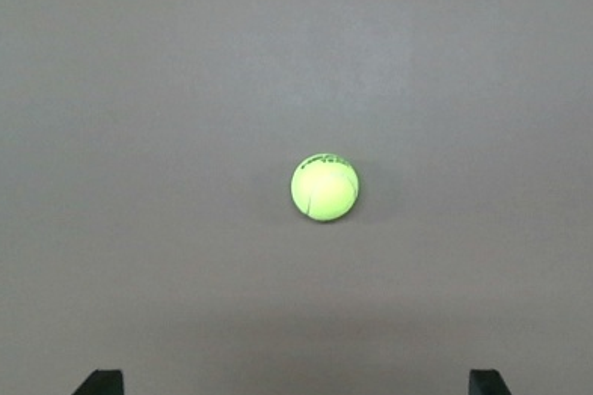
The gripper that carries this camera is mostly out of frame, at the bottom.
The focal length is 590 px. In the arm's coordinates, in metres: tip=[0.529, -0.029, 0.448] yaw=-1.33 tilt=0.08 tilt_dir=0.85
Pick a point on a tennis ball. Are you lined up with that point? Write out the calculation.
Tennis ball: at (325, 186)
Going straight down, the gripper lands at: (346, 213)
Error right in the picture: about -0.019 m
Error up in the picture: about 0.028 m
Picture right, in the arm's axes = (cos(yaw), sin(yaw)) = (cos(-1.33), sin(-1.33)) = (0.238, -0.971)
Picture up, in the arm's axes = (-sin(yaw), cos(yaw)) = (0.971, 0.238)
Move = error right * picture right + error up * picture up = -0.019 * (0.238, -0.971) + 0.028 * (0.971, 0.238) = (0.023, 0.025) m
Target = tip + move = (0.529, -0.029) + (0.023, 0.025) = (0.552, -0.004) m
Length of the move = sqrt(0.023^2 + 0.025^2) = 0.034 m
Lined up (within 0.02 m)? 0.034 >= 0.02, so no
